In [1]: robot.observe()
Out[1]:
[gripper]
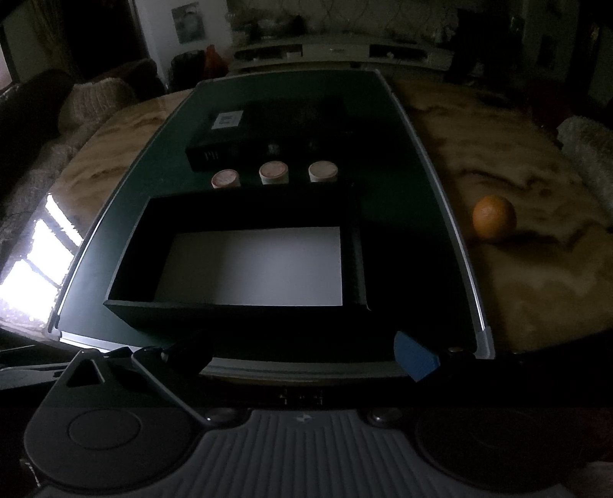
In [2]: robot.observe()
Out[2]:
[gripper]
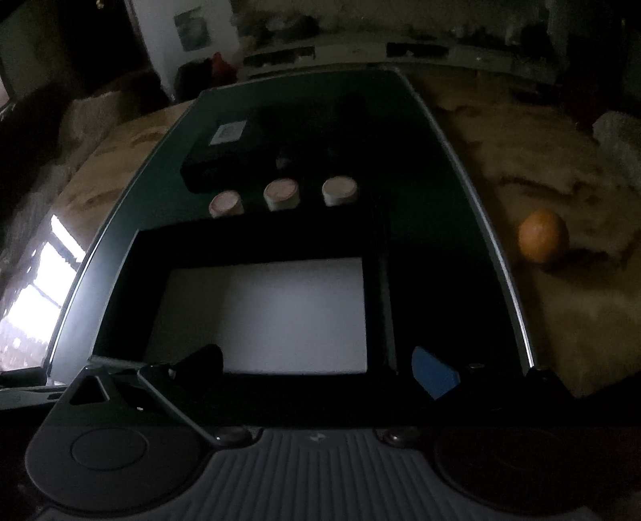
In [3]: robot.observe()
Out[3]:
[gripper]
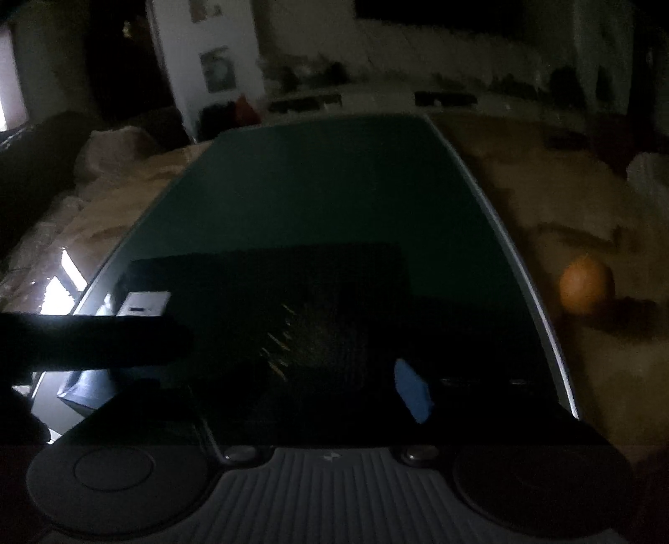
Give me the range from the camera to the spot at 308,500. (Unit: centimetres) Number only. 4.3
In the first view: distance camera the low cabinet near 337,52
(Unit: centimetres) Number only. 154.1
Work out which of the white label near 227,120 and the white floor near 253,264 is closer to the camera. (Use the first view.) white floor
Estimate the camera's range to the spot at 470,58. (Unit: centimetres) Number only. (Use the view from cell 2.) 138.9
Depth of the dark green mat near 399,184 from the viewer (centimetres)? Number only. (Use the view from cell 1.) 39.0
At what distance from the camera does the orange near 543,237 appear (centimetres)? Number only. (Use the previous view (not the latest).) 24.6
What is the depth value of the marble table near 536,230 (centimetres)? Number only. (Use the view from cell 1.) 34.0
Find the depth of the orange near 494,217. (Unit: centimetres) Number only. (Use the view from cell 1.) 29.8
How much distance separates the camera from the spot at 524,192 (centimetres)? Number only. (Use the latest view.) 42.0
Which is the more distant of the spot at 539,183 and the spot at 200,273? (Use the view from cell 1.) spot at 539,183
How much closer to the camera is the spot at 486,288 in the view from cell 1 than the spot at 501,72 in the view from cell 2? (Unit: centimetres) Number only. 110.0
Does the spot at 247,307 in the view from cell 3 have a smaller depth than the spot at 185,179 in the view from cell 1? yes
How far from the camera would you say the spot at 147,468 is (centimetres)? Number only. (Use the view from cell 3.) 4.6
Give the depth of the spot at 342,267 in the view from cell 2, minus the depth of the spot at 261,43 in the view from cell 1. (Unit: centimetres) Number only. -123.0
